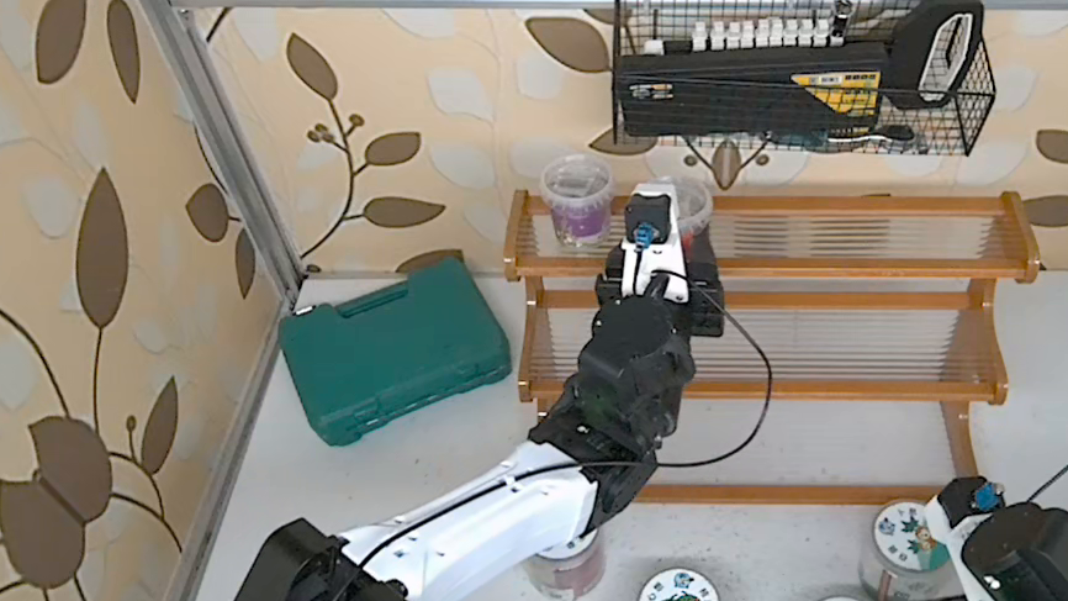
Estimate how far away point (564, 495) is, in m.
0.605
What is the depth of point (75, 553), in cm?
85.1
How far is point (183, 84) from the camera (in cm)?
100.2
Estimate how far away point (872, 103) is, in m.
0.851
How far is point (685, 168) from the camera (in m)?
1.124
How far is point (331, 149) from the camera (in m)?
1.112
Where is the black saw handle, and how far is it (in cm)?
(923, 19), 84.0 cm
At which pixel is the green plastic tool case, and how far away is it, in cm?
(395, 354), 111.5 cm
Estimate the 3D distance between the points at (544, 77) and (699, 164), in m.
0.220
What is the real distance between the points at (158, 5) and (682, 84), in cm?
55.9
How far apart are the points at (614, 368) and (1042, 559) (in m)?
0.284
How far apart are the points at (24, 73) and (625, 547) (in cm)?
70.3
